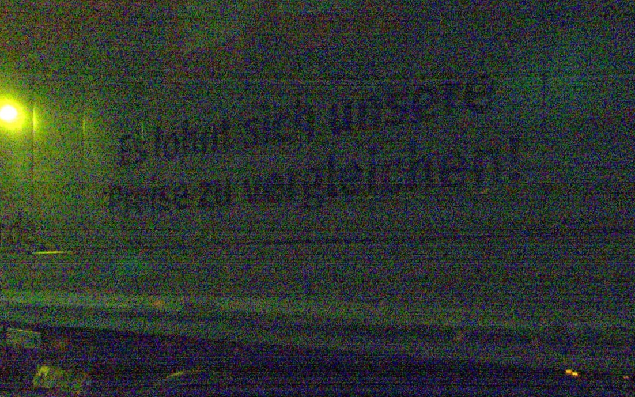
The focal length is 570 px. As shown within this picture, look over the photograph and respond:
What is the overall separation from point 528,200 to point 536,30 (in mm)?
411

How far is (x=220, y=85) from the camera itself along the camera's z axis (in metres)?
2.16

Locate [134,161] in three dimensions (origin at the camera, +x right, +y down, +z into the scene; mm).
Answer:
(-719, -136, 2300)

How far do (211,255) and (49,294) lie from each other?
96cm

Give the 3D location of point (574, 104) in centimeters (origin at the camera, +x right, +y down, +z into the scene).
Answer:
(63, -22, 139)

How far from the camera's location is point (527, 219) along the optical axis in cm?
133

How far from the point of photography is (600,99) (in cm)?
135

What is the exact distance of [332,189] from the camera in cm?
212

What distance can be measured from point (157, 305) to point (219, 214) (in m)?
0.41

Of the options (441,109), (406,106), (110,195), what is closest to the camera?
(441,109)

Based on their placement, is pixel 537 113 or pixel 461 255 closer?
pixel 537 113

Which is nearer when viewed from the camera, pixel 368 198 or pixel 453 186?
pixel 453 186

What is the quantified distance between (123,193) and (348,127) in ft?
3.20

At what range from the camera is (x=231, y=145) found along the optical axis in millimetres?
2080

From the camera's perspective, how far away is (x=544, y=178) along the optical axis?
4.80 ft

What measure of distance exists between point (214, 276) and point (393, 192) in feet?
2.75

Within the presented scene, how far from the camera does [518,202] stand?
1390 mm

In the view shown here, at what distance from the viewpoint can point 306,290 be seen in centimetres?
175

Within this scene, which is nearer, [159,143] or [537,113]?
[537,113]

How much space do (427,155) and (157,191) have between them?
1104mm

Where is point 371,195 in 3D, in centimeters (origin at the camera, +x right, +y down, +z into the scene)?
(17, -1, 174)

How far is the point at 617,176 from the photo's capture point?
4.38 ft

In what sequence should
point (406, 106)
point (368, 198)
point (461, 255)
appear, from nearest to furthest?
point (461, 255) → point (406, 106) → point (368, 198)
